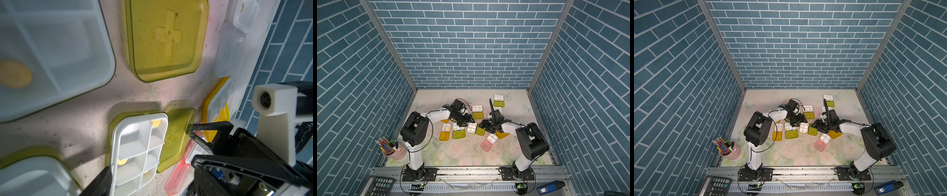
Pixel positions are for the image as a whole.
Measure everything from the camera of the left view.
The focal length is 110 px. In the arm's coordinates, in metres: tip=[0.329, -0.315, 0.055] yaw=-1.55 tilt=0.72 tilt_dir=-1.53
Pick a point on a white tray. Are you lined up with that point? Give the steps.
White tray: pixel (138, 149)
Going straight down, the gripper lands at: (138, 151)
Error right in the image ~ 0.001 m
Error up in the image ~ 0.000 m
Image right, in the arm's axes = (cos(yaw), sin(yaw)) = (cos(-1.55), sin(-1.55)) = (0.021, -1.000)
Image up, in the arm's axes = (-sin(yaw), cos(yaw)) = (1.000, 0.021)
Move = error right * image right + error up * image up = 0.001 * (0.021, -1.000) + 0.000 * (1.000, 0.021) = (0.000, -0.001) m
Target = tip + move = (0.329, -0.315) + (0.000, -0.001) = (0.329, -0.316) m
Length of the move = sqrt(0.000**2 + (-0.001)**2) = 0.001 m
Lined up (within 0.02 m)? 0.001 < 0.02, so yes
